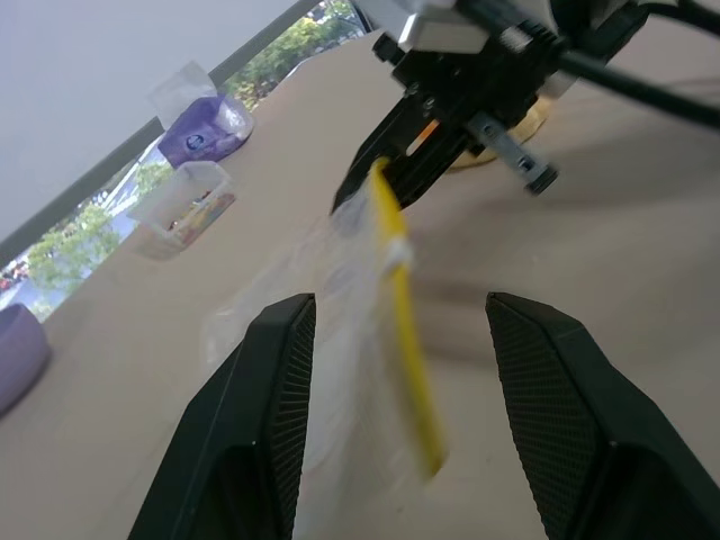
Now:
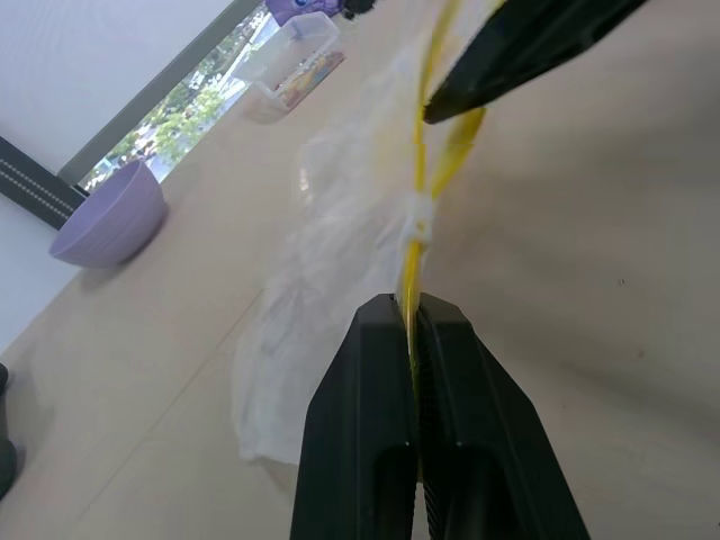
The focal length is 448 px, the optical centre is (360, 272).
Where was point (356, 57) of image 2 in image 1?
[247, 199]
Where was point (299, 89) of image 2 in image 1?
[194, 227]
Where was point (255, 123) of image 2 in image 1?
[149, 258]
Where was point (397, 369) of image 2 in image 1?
on the gripper
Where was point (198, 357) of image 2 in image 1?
[97, 526]
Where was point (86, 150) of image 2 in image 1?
out of view
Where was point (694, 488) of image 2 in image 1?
out of view
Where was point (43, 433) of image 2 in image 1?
out of view
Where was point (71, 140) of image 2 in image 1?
out of view
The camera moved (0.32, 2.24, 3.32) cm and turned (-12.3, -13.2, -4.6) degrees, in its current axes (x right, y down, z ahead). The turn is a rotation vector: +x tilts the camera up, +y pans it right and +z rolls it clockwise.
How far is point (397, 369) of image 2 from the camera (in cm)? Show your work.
Match in image 1: it moves with the camera, so can't triangulate
Depth by eye: about 6.7 cm
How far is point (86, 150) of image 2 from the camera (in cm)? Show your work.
Match in image 1: out of view, so can't triangulate
Depth by eye: about 69.7 cm
